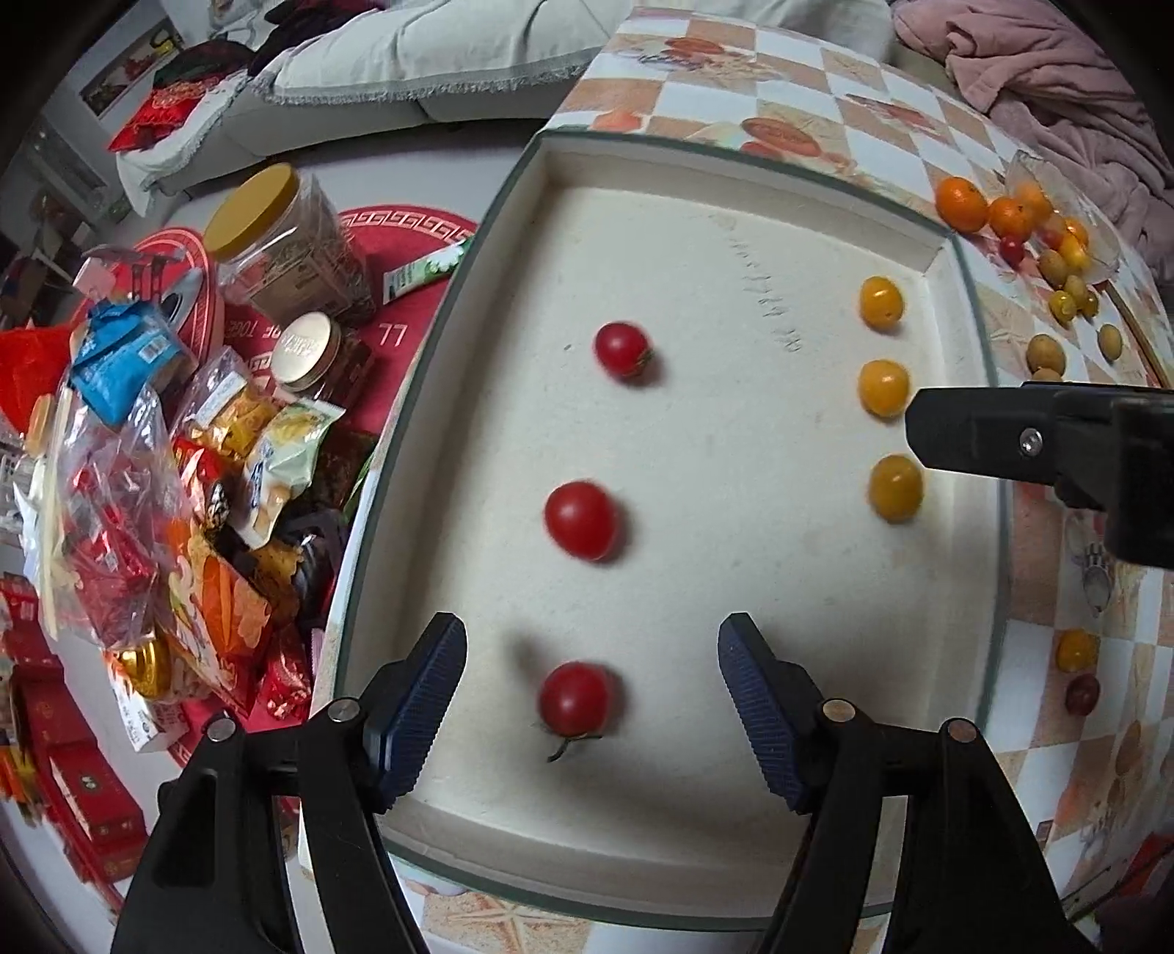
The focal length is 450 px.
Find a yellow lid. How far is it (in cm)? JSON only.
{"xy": [263, 194], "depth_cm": 24.4}
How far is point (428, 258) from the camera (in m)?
0.411
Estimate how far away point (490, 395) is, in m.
0.164
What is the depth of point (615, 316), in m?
0.168
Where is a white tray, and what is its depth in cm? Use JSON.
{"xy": [739, 461], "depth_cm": 15.2}
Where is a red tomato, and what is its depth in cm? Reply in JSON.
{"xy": [580, 514], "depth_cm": 13.1}
